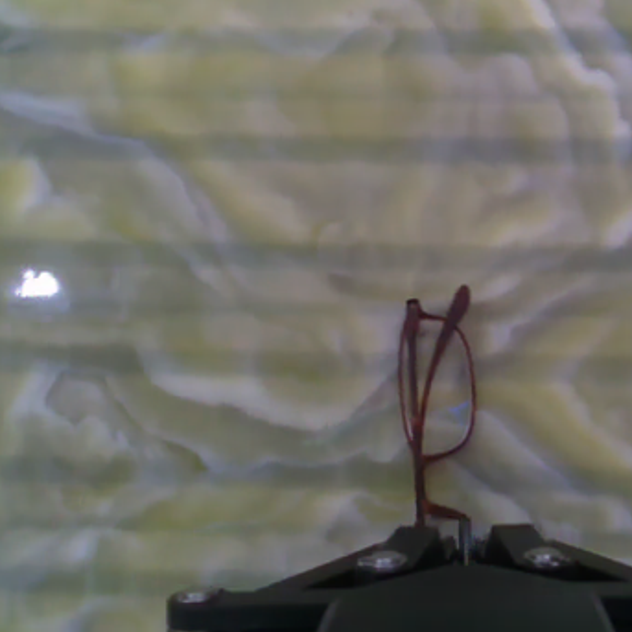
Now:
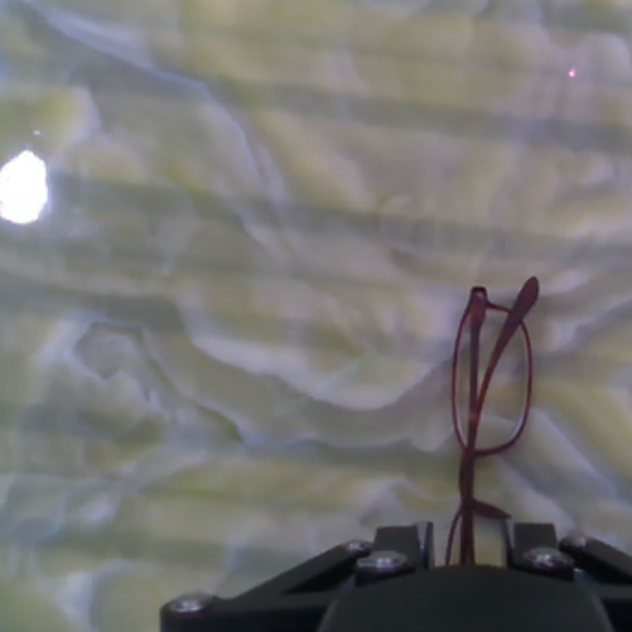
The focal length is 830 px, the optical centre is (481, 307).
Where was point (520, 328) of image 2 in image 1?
[457, 335]
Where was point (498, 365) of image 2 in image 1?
[438, 372]
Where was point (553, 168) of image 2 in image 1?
[473, 183]
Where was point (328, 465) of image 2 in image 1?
[290, 485]
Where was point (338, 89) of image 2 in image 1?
[265, 132]
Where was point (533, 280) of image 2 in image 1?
[464, 288]
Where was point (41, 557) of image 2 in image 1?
[29, 601]
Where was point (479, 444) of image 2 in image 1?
[428, 450]
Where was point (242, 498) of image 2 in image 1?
[211, 526]
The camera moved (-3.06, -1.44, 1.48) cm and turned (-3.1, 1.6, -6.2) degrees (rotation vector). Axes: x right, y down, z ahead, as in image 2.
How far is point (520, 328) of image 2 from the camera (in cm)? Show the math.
Same point in image 1: (457, 335)
Lens distortion: small
Corrected for the turn = (457, 335) rotated by (3.1, -1.6, 6.2) degrees = (433, 286)
Parallax in x = 433 - 520 = -87 px
Pixels from centre = 433 - 481 = -48 px
Depth = (focal length × move right - pixels from centre × move ahead) / parallax = (830 × (-3.06) - (-48) × 1.48) / (-87) = (-2539.8 - (-71.04)) / (-87) = -2468.76 / (-87) = 28.4 cm
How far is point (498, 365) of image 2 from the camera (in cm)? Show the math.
Same point in image 1: (438, 372)
Lens distortion: small
Corrected for the turn = (438, 372) rotated by (3.1, -1.6, 6.2) degrees = (411, 321)
Parallax in x = 411 - 498 = -87 px
Pixels from centre = 411 - 481 = -70 px
Depth = (focal length × move right - pixels from centre × move ahead) / parallax = (830 × (-3.06) - (-70) × 1.48) / (-87) = (-2539.8 - (-103.6)) / (-87) = -2436.2 / (-87) = 28.0 cm
